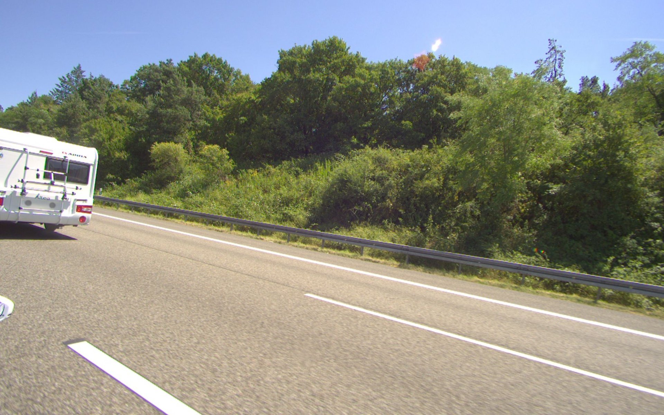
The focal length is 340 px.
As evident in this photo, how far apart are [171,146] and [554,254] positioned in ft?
95.3

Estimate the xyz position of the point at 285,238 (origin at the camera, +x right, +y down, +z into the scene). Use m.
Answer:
(-2.60, 1.15, 18.39)

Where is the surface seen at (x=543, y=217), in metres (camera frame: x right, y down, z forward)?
(9.56, 0.01, 15.53)

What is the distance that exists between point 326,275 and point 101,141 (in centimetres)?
3468

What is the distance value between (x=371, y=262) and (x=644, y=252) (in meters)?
9.98

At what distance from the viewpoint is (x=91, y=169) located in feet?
30.5

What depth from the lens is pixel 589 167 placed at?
1474cm

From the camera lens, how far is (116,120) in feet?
144

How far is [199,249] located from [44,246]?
3708mm

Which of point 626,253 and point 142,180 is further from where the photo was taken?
point 142,180

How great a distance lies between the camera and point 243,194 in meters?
24.4

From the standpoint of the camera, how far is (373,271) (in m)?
10.6

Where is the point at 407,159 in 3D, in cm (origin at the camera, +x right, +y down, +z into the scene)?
(417, -309, 1908)

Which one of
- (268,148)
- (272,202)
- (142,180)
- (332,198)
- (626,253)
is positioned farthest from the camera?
(142,180)

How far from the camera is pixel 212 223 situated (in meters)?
21.7

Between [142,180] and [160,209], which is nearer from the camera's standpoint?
[160,209]

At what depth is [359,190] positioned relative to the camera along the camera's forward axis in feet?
62.6

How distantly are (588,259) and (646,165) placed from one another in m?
4.94

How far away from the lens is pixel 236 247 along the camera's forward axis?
40.6 feet

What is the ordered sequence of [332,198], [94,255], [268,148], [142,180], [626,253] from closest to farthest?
[94,255] → [626,253] → [332,198] → [268,148] → [142,180]

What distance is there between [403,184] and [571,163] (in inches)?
306

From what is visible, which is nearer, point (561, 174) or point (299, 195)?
point (561, 174)

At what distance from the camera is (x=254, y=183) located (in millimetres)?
26274
